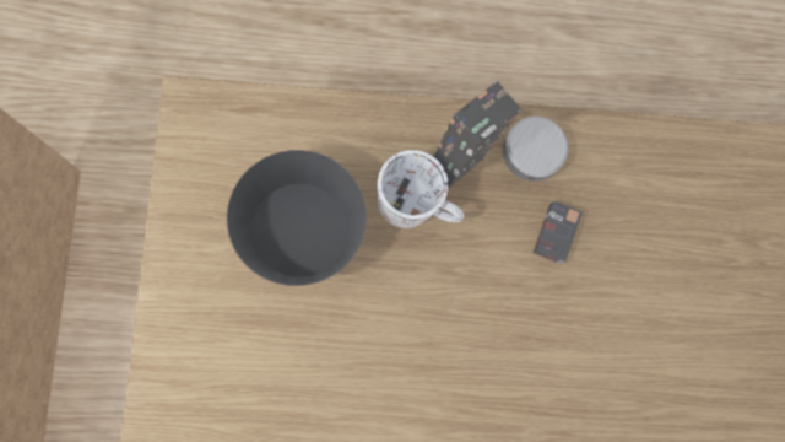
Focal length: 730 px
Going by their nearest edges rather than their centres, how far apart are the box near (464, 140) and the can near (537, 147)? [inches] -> 1
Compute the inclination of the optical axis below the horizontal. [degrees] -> 78
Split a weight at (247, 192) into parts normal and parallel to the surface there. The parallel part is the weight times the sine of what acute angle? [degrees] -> 77
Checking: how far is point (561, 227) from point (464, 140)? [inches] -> 9
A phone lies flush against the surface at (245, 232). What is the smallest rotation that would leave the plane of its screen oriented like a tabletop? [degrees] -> 74
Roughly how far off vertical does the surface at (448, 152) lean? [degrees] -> 0
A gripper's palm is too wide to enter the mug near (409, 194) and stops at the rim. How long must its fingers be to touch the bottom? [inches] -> 3
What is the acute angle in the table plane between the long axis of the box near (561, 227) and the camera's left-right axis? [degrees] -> 69
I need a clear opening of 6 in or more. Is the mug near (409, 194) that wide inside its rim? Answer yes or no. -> no
